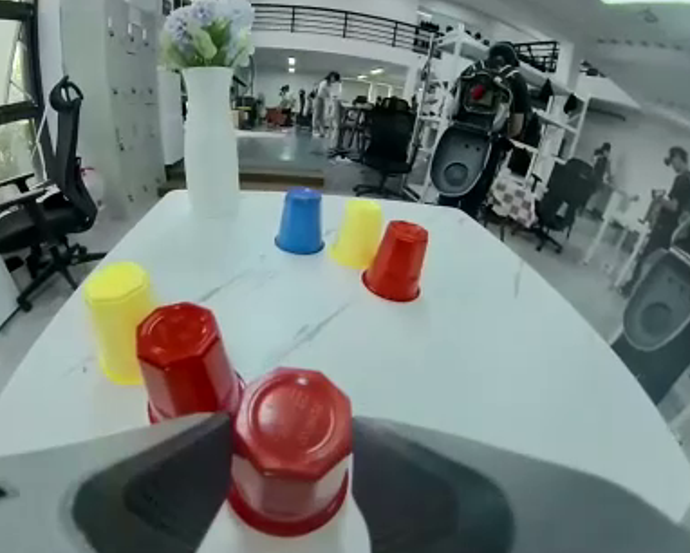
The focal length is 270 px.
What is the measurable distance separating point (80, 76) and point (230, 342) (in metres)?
2.573

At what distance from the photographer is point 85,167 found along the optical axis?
1.559 meters

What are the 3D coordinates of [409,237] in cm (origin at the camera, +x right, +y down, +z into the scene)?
(6.9, -4.2, 29.5)

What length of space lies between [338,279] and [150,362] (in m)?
0.247

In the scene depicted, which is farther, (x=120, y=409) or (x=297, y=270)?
(x=297, y=270)

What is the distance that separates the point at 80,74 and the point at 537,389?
280.5 cm

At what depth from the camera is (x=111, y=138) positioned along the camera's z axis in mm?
1505

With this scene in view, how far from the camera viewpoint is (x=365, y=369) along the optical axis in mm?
230

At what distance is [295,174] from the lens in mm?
2887

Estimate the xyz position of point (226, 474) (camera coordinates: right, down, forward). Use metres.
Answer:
(-0.042, 0.076, 0.083)

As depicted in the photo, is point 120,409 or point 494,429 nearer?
point 120,409

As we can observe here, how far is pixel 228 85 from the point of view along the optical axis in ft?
1.130

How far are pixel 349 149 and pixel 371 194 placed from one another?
101.8cm

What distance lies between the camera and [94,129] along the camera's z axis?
1.428 metres

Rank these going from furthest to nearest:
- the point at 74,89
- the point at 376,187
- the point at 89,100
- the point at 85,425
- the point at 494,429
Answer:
1. the point at 376,187
2. the point at 89,100
3. the point at 74,89
4. the point at 494,429
5. the point at 85,425

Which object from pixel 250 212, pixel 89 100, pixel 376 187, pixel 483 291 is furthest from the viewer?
pixel 376 187

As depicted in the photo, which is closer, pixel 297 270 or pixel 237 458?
pixel 237 458

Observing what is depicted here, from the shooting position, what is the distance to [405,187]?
3243 mm

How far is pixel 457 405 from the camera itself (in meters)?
0.213

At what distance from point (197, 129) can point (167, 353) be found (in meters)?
0.381

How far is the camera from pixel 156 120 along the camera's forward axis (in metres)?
2.108

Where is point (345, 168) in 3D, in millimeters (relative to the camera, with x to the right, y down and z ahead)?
(38, -1415, 3503)

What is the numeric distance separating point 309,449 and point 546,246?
12.555 ft
